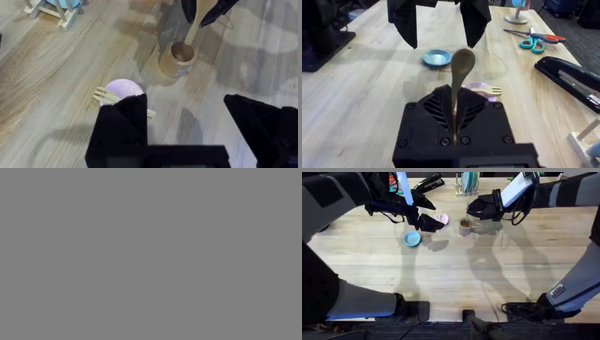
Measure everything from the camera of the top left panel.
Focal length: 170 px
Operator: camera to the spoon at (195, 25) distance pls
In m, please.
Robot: 0.240
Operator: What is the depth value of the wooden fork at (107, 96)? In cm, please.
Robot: 29.1
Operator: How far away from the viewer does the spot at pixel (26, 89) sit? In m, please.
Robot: 0.289
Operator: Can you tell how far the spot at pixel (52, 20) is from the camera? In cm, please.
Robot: 34.1
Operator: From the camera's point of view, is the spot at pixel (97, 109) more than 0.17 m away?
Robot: Yes
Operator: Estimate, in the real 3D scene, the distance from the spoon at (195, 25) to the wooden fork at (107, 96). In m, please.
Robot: 0.180
